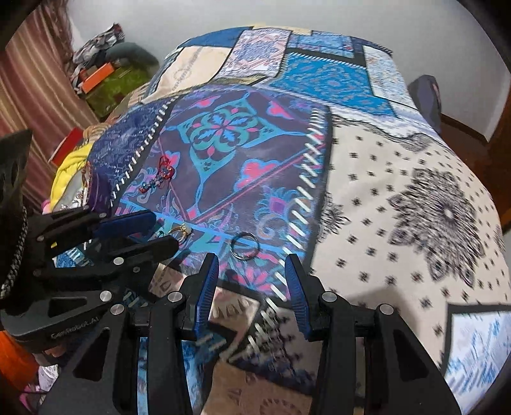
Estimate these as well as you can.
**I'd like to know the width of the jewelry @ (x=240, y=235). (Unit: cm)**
about 2.3 centimeters

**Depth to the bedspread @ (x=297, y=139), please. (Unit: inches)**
about 6.4 inches

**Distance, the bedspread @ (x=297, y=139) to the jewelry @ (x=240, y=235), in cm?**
about 9.7 centimeters

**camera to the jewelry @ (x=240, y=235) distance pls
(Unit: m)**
about 0.154 meters

